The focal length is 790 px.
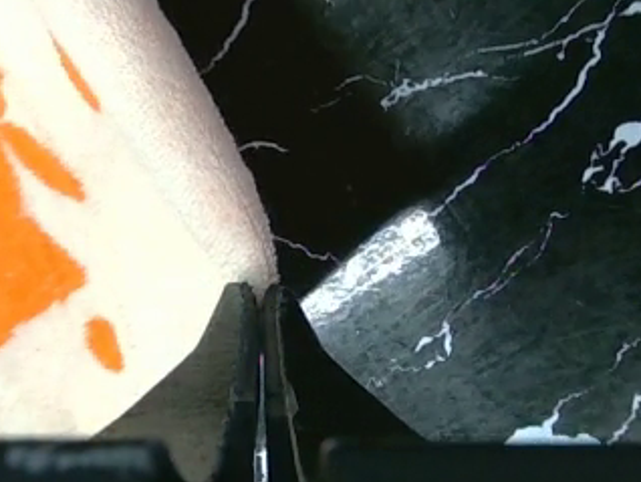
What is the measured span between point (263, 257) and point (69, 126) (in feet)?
0.338

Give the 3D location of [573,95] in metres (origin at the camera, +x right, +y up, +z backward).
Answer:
(0.060, 0.035, -0.192)

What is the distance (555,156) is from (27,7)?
0.151 metres

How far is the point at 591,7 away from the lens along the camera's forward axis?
186mm

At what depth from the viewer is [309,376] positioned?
99 millimetres

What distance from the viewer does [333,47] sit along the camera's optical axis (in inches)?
8.21

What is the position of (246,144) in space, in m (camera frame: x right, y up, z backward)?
(-0.021, 0.028, -0.223)

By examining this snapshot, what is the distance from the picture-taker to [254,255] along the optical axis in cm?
15.4

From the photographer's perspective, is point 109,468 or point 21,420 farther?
point 21,420

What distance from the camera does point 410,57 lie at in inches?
7.97

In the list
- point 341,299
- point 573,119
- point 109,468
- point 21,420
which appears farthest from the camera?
point 21,420

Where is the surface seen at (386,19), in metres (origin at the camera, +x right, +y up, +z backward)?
(0.017, 0.057, -0.202)

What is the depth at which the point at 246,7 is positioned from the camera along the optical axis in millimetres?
214

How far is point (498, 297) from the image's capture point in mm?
209

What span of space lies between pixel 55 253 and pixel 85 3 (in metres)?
0.105

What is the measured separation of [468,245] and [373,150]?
1.38 inches

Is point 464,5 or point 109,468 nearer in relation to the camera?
point 109,468

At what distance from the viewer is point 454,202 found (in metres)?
0.207

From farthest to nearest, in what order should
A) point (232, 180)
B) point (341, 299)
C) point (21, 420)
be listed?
point (21, 420), point (341, 299), point (232, 180)

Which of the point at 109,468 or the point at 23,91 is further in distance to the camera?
the point at 23,91

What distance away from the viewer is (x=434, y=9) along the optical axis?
19.8cm

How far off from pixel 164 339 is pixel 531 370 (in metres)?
0.105
